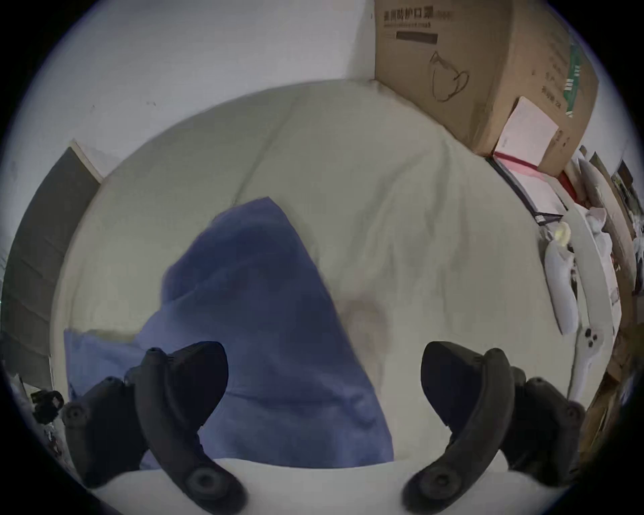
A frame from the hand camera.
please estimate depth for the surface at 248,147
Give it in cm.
27.2 cm
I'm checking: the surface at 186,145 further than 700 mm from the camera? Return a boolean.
false
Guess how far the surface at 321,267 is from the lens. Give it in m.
0.162 m
